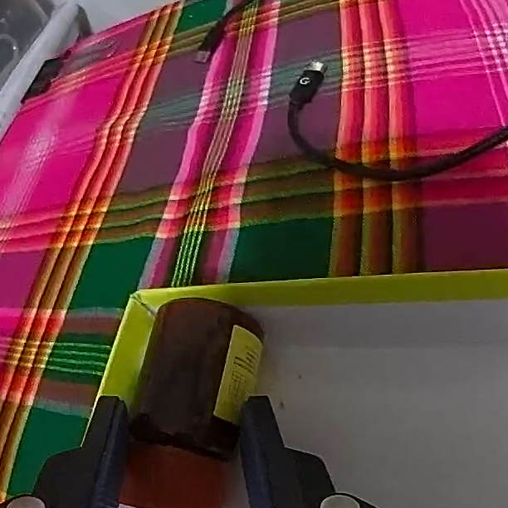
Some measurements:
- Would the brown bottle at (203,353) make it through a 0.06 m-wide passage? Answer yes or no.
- yes
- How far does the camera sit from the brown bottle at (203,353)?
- roughly 119 mm
